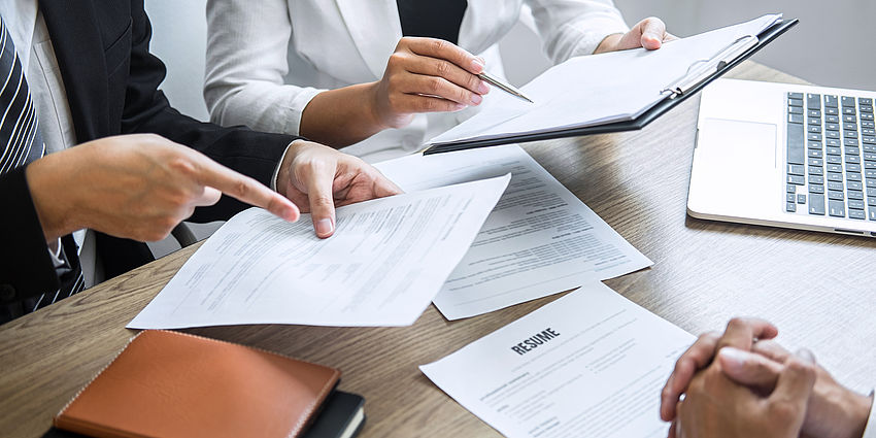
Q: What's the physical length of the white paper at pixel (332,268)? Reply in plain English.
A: Approximately 273 mm.
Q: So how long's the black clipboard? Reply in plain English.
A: It measures roughly 312 mm.
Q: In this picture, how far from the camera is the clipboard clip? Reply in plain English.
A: 889 mm or so.
